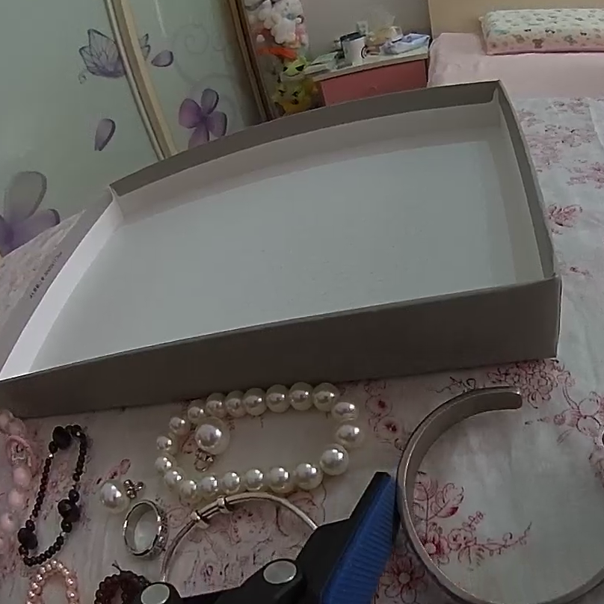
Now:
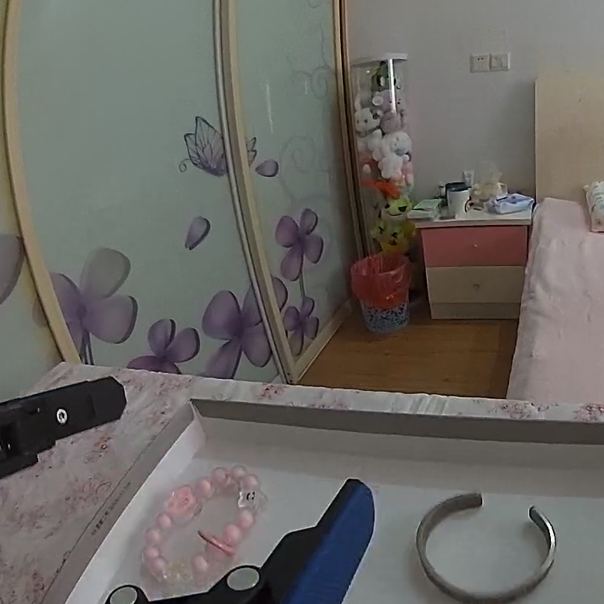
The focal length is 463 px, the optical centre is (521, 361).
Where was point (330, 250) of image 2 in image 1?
[234, 122]
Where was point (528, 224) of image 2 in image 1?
[425, 58]
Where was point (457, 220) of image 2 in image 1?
[354, 67]
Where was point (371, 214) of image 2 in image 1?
[270, 80]
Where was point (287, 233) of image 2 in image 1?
[190, 115]
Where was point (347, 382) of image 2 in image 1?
hidden
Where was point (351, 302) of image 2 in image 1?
hidden
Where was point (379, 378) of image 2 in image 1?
hidden
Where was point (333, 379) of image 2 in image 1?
hidden
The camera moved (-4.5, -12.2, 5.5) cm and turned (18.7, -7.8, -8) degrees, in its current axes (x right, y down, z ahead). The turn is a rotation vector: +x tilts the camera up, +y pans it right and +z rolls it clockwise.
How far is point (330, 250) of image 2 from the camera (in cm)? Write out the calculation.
Same point in image 1: (234, 122)
Lens distortion: too large to triangulate
Depth ≈ 187.9 cm
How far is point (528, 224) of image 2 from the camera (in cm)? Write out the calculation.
Same point in image 1: (425, 58)
Lens distortion: too large to triangulate
Depth ≈ 174.9 cm
